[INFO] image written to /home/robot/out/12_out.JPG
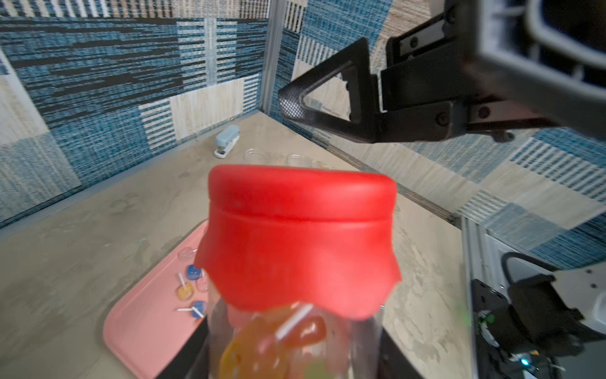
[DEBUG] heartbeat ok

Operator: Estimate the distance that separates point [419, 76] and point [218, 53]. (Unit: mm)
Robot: Around 545 mm
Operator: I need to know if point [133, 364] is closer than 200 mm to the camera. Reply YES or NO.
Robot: NO
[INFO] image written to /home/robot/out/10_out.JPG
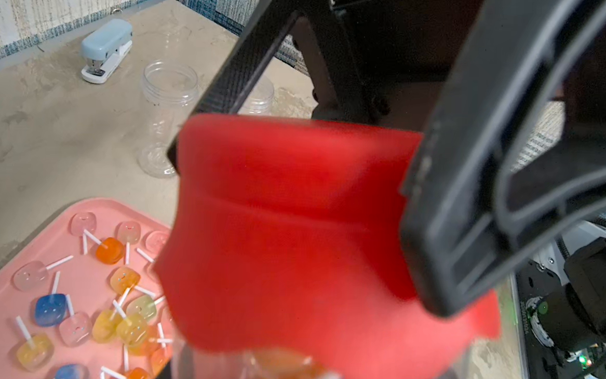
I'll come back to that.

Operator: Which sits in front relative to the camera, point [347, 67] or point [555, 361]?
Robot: Point [347, 67]
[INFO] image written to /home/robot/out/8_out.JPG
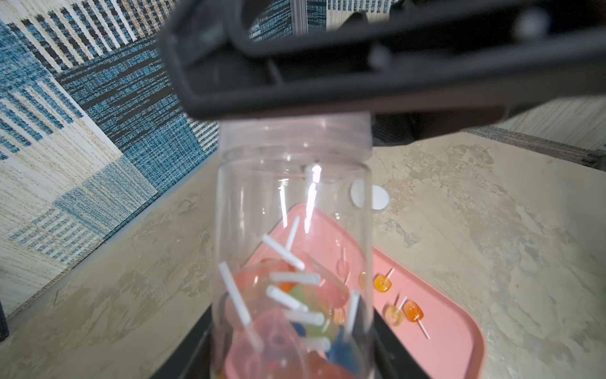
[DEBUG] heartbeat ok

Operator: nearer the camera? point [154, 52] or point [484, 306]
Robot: Point [484, 306]
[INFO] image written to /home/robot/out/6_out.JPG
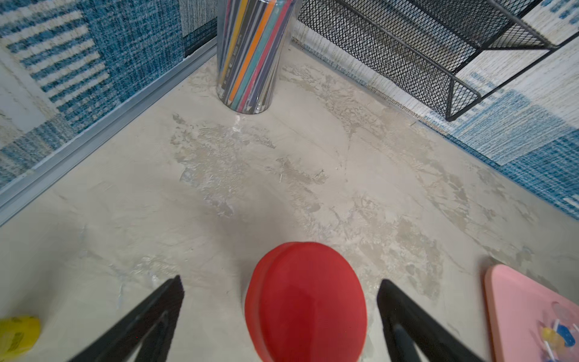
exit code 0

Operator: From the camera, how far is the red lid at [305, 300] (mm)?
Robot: Around 108 mm
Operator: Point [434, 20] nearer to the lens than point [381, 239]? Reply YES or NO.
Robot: NO
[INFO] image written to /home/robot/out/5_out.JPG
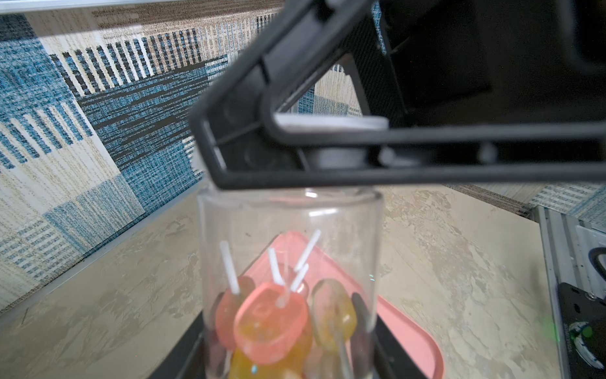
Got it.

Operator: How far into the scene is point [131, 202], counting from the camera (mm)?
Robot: Around 461 mm
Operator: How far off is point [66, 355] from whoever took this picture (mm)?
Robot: Around 301 mm
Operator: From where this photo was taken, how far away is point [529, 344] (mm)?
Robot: Around 351 mm
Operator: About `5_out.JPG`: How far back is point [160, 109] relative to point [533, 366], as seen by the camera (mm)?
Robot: Around 105 mm
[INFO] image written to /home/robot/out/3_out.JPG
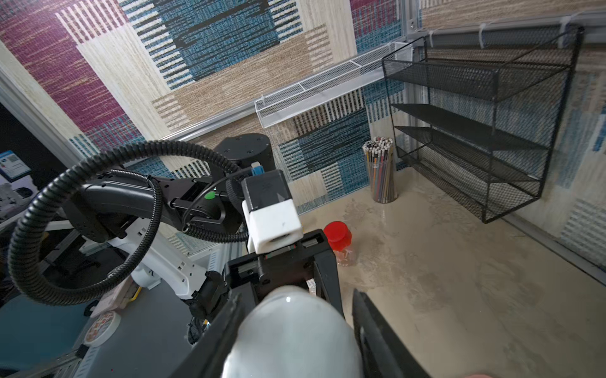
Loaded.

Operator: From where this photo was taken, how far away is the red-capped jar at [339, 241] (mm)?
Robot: Around 516 mm
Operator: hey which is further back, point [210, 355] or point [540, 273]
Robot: Point [540, 273]
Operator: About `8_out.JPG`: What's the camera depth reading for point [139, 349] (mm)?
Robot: Around 302 mm
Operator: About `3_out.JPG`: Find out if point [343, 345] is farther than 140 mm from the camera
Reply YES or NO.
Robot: NO
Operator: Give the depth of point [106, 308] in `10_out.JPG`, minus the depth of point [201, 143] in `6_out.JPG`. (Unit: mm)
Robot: 59 mm
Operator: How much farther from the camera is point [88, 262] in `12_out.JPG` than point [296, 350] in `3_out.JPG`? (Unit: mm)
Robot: 242 mm
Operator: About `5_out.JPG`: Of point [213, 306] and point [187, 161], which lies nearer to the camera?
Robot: Point [213, 306]
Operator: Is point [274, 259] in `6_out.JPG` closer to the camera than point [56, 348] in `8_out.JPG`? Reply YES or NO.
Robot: YES
